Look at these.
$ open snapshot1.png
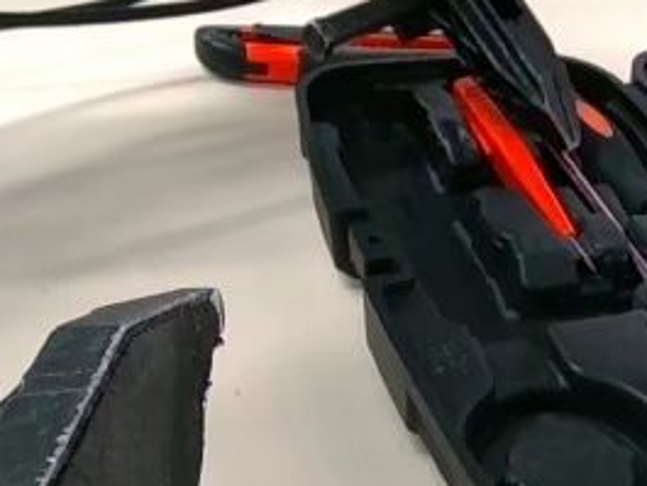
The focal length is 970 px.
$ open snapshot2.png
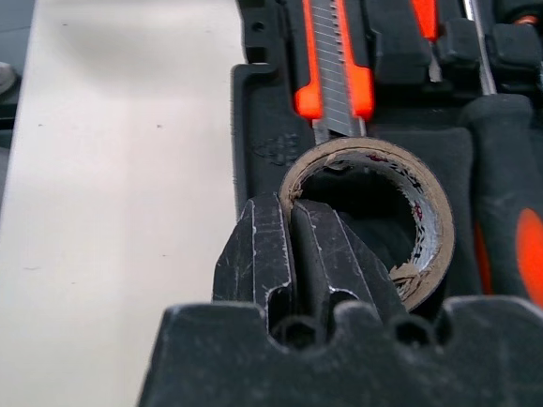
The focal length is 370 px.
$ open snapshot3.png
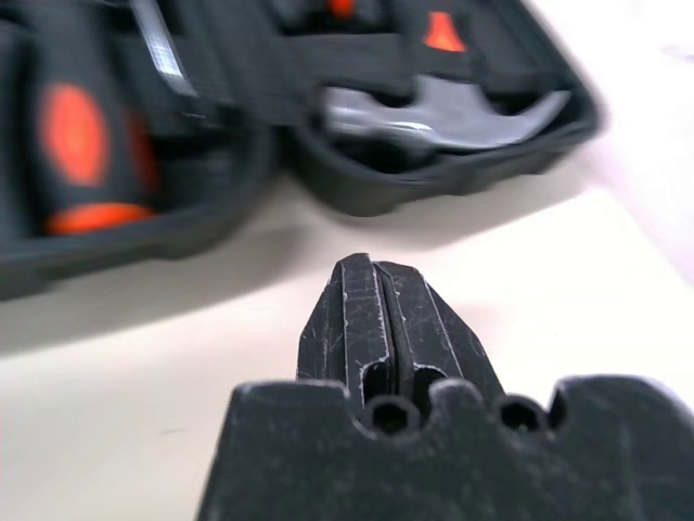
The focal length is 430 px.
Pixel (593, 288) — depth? 18.0cm
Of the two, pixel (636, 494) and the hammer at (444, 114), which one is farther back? the hammer at (444, 114)
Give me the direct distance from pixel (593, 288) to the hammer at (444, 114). 9.6cm
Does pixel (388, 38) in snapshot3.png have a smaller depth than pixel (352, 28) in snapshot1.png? yep
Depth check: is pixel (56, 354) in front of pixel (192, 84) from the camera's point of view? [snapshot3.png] yep
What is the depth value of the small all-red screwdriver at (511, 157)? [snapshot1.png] 34.8cm
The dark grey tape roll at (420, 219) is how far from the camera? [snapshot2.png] 10.8cm
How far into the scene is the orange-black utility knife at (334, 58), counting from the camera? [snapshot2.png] 14.7cm
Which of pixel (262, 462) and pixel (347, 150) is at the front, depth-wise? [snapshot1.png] pixel (262, 462)
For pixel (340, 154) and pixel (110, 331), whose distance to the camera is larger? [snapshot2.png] pixel (110, 331)
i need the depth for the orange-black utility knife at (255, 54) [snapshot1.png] 42.3cm
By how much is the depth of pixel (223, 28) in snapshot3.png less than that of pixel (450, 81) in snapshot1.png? 24.0cm
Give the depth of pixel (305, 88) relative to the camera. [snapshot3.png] 15.6cm
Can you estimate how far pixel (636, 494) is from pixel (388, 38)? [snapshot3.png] 18.3cm
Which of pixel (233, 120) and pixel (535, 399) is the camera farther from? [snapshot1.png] pixel (233, 120)
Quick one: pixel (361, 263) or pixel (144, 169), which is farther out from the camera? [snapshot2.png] pixel (144, 169)
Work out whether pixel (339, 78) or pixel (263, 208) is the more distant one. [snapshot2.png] pixel (339, 78)
